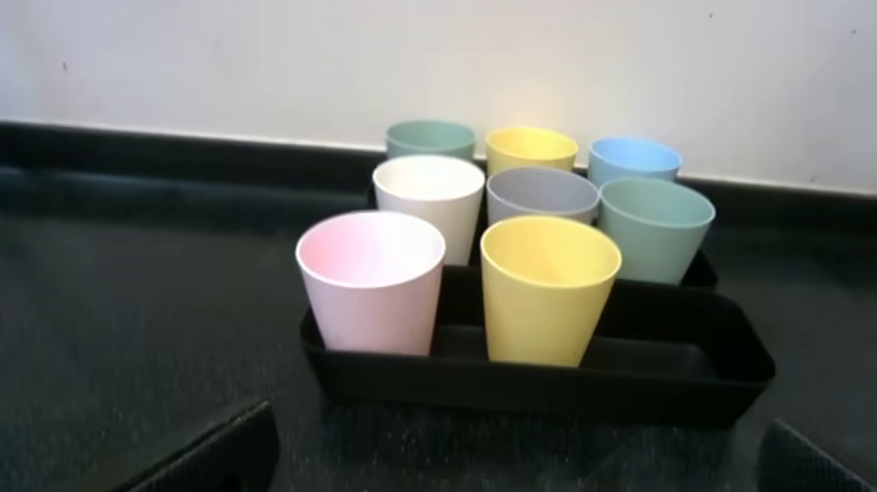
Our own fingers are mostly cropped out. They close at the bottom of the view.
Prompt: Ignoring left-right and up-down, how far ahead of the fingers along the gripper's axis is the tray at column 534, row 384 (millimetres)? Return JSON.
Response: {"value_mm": 154}

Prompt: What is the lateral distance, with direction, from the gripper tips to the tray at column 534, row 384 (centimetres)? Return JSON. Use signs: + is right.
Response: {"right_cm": 1.3}

